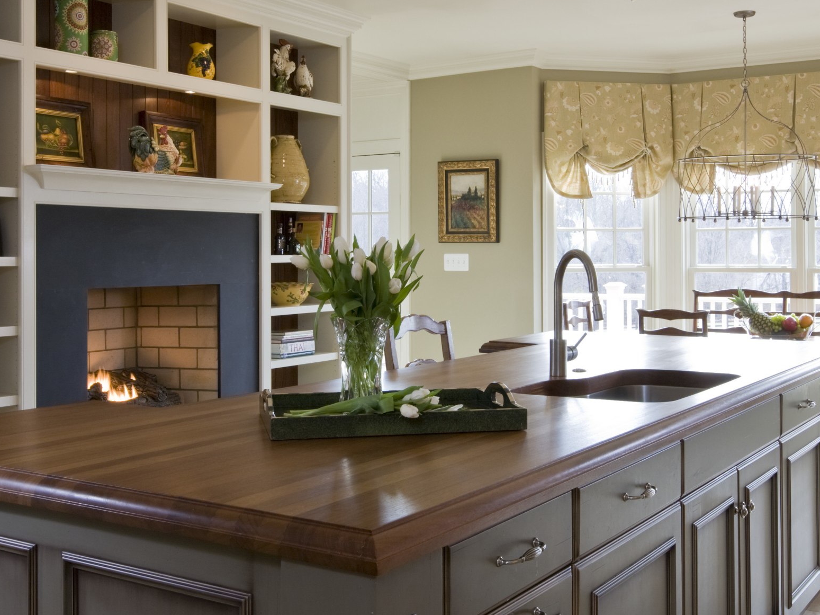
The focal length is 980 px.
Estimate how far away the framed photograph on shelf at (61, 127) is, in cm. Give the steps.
Opposite edges: (64, 100), (64, 164)
Actual span ≈ 28.1 cm
Span in the image = 164 - 100 = 64 px
Depth = focal length * actual span / span in the image = 980 * 28.1 / 64 = 430.3 cm
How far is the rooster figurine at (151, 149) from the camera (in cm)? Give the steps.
Opposite edges: (130, 149), (178, 149)
Actual span ≈ 22.2 cm
Span in the image = 178 - 130 = 48 px
Depth = focal length * actual span / span in the image = 980 * 22.2 / 48 = 453.2 cm
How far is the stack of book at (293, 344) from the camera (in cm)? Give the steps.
Opposite edges: (270, 345), (315, 343)
Actual span ≈ 23.9 cm
Span in the image = sqrt((315 - 270)^2 + (345 - 343)^2) = 45 px
Depth = focal length * actual span / span in the image = 980 * 23.9 / 45 = 520.5 cm
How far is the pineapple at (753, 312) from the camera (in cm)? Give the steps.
Opposite edges: (732, 296), (771, 334)
Actual span ≈ 28.5 cm
Span in the image = sqrt((771 - 732)^2 + (334 - 296)^2) = 54 px
Depth = focal length * actual span / span in the image = 980 * 28.5 / 54 = 517.2 cm
